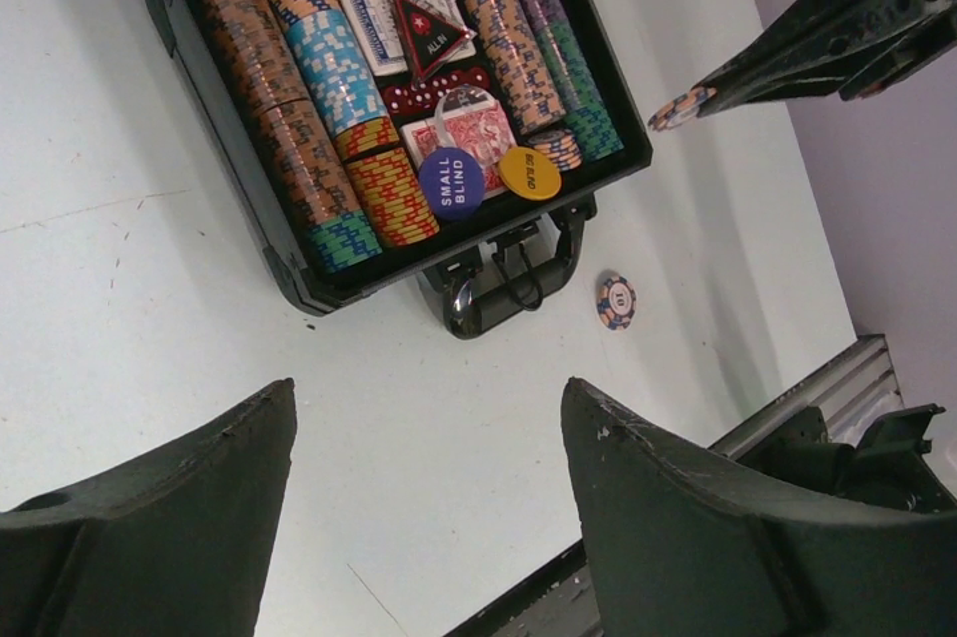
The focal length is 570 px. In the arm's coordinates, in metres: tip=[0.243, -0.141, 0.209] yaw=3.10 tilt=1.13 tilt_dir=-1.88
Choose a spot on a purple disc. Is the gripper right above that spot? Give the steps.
Purple disc: at (454, 185)
Going straight down, the gripper lands at: (251, 410)
Gap right in the picture ≈ 0.114 m
Gap up in the picture ≈ 0.147 m
Picture right, in the arm's axes = (cos(yaw), sin(yaw)) = (cos(3.10), sin(3.10)) = (-0.999, 0.042)
Picture up, in the arm's axes = (-sin(yaw), cos(yaw)) = (-0.042, -0.999)
Move = gap right · picture right + gap up · picture up = 0.114 · (-0.999, 0.042) + 0.147 · (-0.042, -0.999) = (-0.120, -0.142) m
New position = tip + move = (0.243, -0.141) + (-0.120, -0.142) = (0.123, -0.283) m
Distance to move = √((-0.120)² + (-0.142)²) = 0.186 m
Lined up (within 0.02 m)? 0.186 ≥ 0.02, so no
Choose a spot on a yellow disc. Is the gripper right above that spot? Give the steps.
Yellow disc: at (533, 177)
Going straight down, the gripper lands at: (251, 410)
Gap right in the picture ≈ 0.176 m
Gap up in the picture ≈ 0.163 m
Picture right, in the arm's axes = (cos(yaw), sin(yaw)) = (cos(3.10), sin(3.10)) = (-0.999, 0.042)
Picture up, in the arm's axes = (-sin(yaw), cos(yaw)) = (-0.042, -0.999)
Move = gap right · picture right + gap up · picture up = 0.176 · (-0.999, 0.042) + 0.163 · (-0.042, -0.999) = (-0.183, -0.155) m
New position = tip + move = (0.243, -0.141) + (-0.183, -0.155) = (0.060, -0.296) m
Distance to move = √((-0.183)² + (-0.155)²) = 0.240 m
Lined up (within 0.02 m)? 0.240 ≥ 0.02, so no
